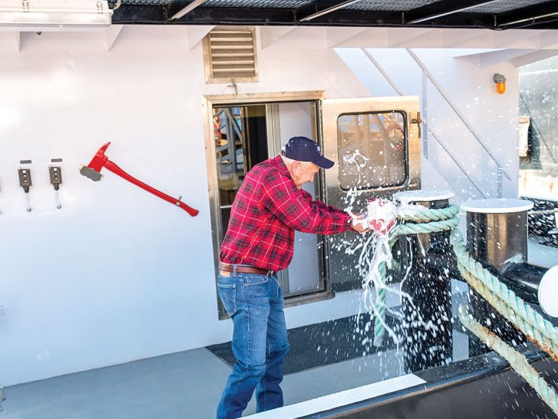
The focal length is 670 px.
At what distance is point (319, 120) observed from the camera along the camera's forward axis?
594 cm

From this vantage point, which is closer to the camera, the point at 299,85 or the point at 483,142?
the point at 299,85

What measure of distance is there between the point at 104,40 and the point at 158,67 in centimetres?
45

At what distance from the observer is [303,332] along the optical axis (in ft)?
19.6

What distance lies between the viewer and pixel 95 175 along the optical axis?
5283 mm

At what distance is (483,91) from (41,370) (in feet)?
16.4

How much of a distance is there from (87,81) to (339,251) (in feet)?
8.59

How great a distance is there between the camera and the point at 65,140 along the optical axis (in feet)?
17.0

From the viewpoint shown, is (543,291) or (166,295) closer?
(543,291)

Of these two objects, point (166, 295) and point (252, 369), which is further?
point (166, 295)

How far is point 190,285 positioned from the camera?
5.69m

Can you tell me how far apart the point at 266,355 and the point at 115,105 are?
2.47 metres

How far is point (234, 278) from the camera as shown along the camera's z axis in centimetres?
366

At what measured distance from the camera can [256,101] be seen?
5.75m

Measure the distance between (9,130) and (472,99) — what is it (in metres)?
4.45

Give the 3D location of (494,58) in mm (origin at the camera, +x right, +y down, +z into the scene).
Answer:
(2236, -1570, 6857)

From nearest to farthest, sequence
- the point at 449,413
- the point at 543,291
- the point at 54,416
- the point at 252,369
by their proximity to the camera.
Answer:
the point at 543,291 < the point at 449,413 < the point at 252,369 < the point at 54,416

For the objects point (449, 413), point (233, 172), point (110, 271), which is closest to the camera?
point (449, 413)

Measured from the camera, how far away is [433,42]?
609 centimetres

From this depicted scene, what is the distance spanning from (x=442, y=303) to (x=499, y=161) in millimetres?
4717

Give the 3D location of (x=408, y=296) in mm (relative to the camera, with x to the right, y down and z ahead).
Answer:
(572, 386, 2941)

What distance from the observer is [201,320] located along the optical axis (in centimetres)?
575

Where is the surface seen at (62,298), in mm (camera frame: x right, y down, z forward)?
(-1665, 686, 5280)
